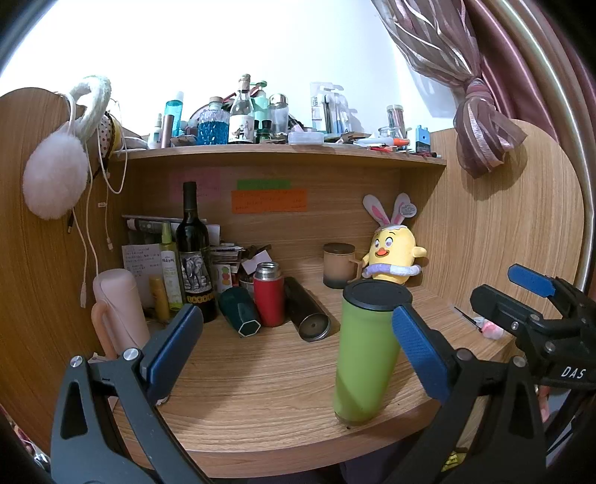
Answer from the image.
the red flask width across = 2 inches
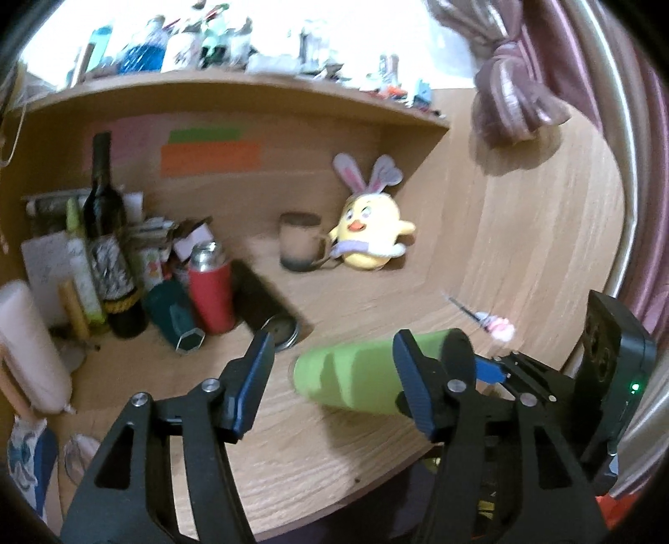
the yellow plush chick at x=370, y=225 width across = 7 inches
